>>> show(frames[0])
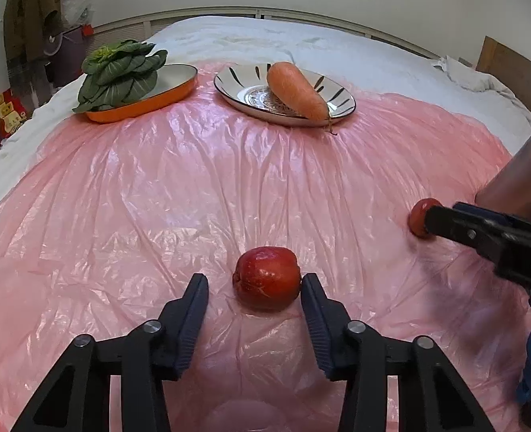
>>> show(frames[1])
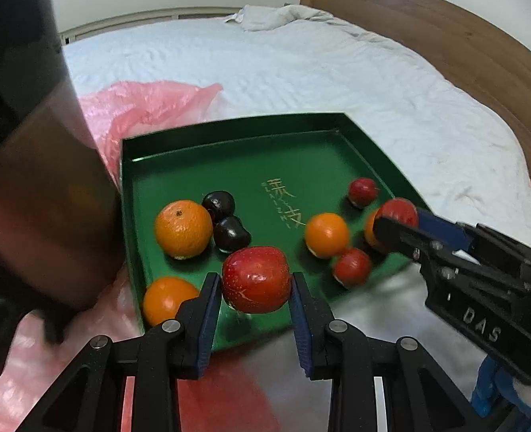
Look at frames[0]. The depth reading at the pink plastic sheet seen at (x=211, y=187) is 0.160m.
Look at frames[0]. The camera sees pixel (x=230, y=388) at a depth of 0.091m.
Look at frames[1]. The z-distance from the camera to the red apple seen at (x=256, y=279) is 0.103m.
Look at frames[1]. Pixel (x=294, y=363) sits 0.142m from the camera.
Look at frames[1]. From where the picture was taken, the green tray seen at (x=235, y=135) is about 0.277m away.
